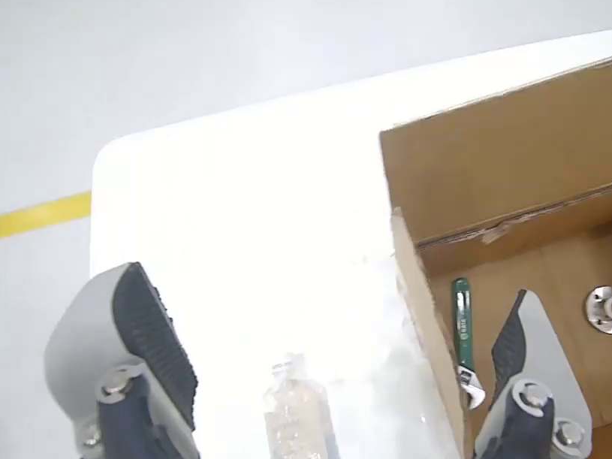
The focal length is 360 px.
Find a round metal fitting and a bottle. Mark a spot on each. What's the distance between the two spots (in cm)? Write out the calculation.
Round metal fitting: pixel (608, 309), depth ≈ 40.3 cm
Bottle: pixel (305, 458), depth ≈ 41.1 cm
Gap in the image plane ≈ 39.0 cm
Depth gap = 41.1 - 40.3 = 0.8 cm
Total distance = √(gap in the image plane² + depth gap²) = √(39.0² + 0.8²) = 39.0 cm
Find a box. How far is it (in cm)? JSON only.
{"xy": [565, 185], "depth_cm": 28.6}
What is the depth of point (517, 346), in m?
0.10
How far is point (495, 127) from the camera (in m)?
0.23
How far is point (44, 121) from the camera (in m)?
1.40
